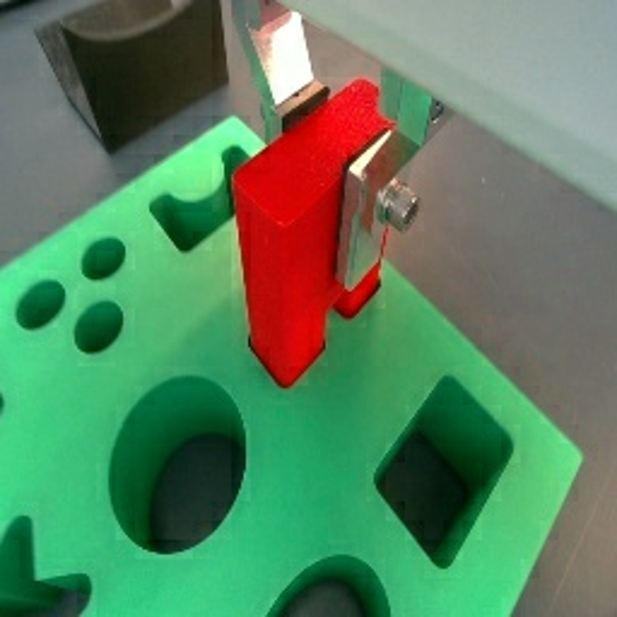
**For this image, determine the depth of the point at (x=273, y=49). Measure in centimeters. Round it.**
12cm

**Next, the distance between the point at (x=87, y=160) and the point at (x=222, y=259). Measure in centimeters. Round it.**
18cm

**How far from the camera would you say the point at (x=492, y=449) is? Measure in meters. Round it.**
0.17m

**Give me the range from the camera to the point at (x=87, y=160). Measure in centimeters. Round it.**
29cm

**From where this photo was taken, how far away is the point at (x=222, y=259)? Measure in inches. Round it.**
8in

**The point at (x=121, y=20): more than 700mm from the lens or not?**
nope

